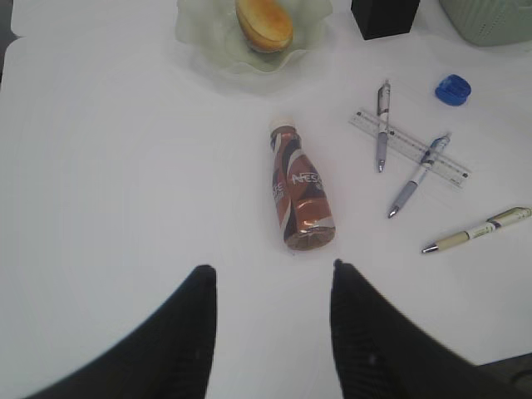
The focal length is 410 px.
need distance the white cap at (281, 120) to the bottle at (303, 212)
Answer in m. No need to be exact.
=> 0.14 m
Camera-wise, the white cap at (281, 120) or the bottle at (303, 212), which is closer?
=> the bottle
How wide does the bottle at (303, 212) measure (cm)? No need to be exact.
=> 5 cm
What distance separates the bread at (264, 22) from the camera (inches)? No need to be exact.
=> 22 in
